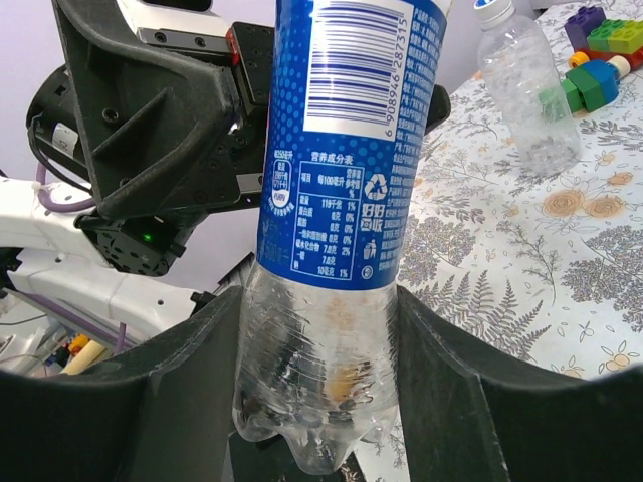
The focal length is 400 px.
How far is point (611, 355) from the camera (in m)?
0.30
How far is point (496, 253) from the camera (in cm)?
43.5
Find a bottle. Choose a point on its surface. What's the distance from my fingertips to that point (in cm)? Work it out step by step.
Where the fingertips would meet: pixel (318, 296), depth: about 14.9 cm
Bottle: pixel (356, 60), depth: about 9.4 cm
Forward = object depth - fingertip depth = 9.4 - 14.9 = -5.5 cm
Right of the fingertips: about 1.0 cm
Down from the fingertips: about -6.4 cm
Total distance = sqrt(forward^2 + right^2 + down^2) = sqrt((-5.5)^2 + 1.0^2 + (-6.4)^2) = 8.5 cm
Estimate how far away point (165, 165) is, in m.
0.13
